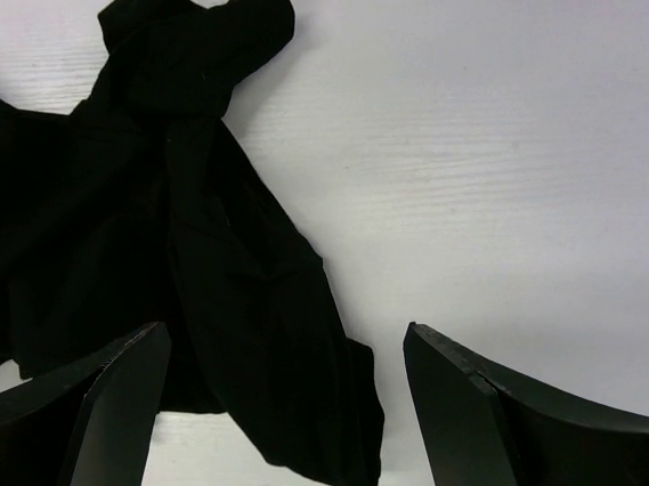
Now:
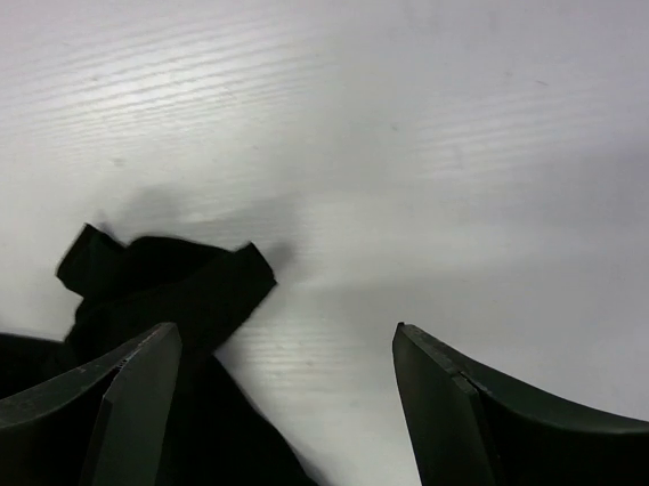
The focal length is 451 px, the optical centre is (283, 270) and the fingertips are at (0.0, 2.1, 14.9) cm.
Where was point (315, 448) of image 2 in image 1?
[310, 219]
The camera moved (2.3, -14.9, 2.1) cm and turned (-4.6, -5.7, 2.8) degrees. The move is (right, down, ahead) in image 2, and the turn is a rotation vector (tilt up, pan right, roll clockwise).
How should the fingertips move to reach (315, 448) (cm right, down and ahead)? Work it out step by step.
Match in image 1: (310, 219)
Lens distortion: small
Corrected for the turn = (310, 219) rotated by (4.6, 5.7, -2.8) degrees = (353, 179)
Disparity in y = 179 - 448 = -269 px
Pixels from centre = 179 - 270 = -91 px
Depth = (focal length * move down - pixels from centre * move ahead) / disparity = (451 * (-14.9) - (-91) * 2.1) / (-269) = (-6719.9 - (-191.1)) / (-269) = -6528.8 / (-269) = 24.3 cm
Right of the camera = (x - centre x) * depth / focal length = (315 - 283) * 24.3 / 451 = 1.7 cm
Down from the camera = (y - centre y) * depth / focal length = (448 - 270) * 24.3 / 451 = 9.6 cm
From the fingertips = (right, down, depth) - fingertips = (1.7, 9.6, 24.3) - (0.0, 2.1, 14.9) = (1.7, 7.5, 9.4) cm
Between the fingers? no
